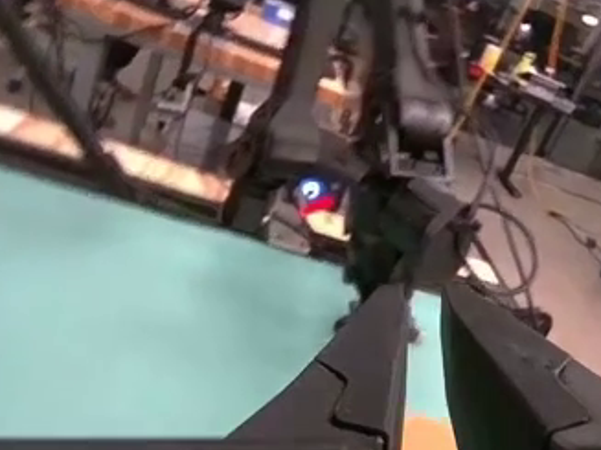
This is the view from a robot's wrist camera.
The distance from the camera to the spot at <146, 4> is 252.1 cm.
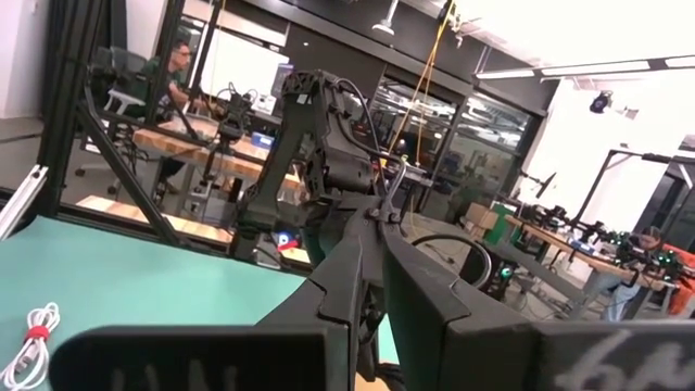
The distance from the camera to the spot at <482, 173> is 577.8 cm.
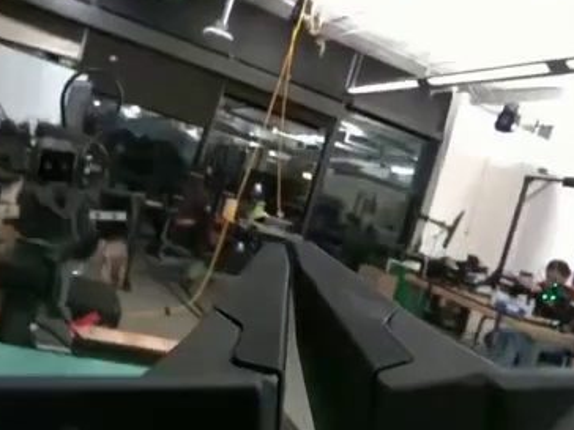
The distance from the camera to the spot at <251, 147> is 556.5 cm.
